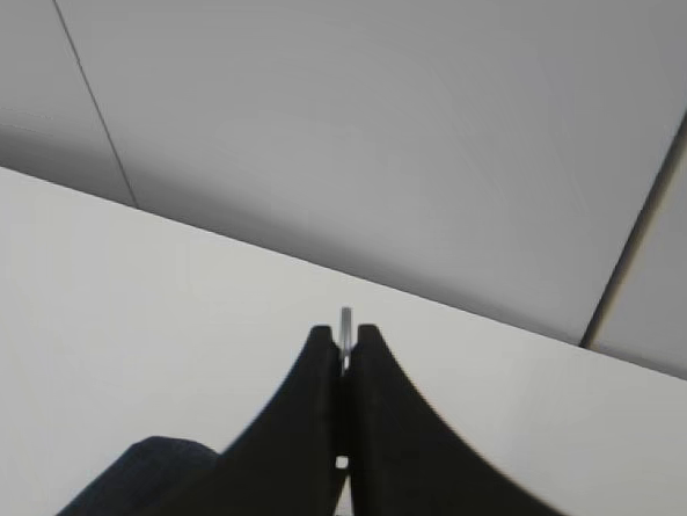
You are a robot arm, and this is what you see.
point 131,85 range from camera: 44.5 cm
lens-to-point 634,237 distance: 34.0 cm
point 22,489 camera depth: 34.4 cm
sensor-to-point 643,21 distance: 25.6 cm
range to point 11,331: 42.5 cm
measured depth of point 432,398: 37.0 cm
